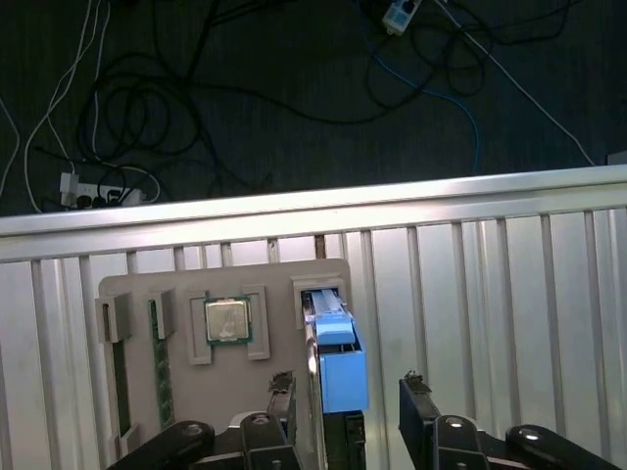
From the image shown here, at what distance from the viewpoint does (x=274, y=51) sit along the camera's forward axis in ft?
3.703

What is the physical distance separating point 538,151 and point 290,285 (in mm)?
1155

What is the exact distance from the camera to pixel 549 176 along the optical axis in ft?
1.095

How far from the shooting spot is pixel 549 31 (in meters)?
1.168

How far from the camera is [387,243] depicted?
33.0 cm

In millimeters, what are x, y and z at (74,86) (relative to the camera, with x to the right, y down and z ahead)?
(-698, -449, 1121)

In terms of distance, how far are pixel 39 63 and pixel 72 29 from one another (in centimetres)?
13.8

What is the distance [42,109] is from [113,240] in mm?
1088

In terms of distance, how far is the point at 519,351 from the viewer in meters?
0.335

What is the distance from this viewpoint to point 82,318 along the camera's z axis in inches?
12.55

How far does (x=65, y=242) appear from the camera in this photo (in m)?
0.319

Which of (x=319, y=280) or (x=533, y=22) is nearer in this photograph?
(x=319, y=280)

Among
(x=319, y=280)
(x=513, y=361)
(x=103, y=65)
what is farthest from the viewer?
(x=103, y=65)

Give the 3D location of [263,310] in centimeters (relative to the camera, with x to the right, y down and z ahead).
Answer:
(-4.0, 5.6, 30.9)

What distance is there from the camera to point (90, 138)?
3.687ft

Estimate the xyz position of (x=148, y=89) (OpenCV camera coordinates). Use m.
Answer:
(-0.482, -0.439, 1.123)

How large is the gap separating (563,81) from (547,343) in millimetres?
1163

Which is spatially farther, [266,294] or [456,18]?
[456,18]

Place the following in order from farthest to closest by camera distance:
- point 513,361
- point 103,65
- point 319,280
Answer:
point 103,65, point 513,361, point 319,280

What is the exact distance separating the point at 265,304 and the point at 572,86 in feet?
4.294

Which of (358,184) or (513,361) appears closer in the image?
(513,361)

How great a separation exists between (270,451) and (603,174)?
37.5cm

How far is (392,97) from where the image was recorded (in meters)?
1.151
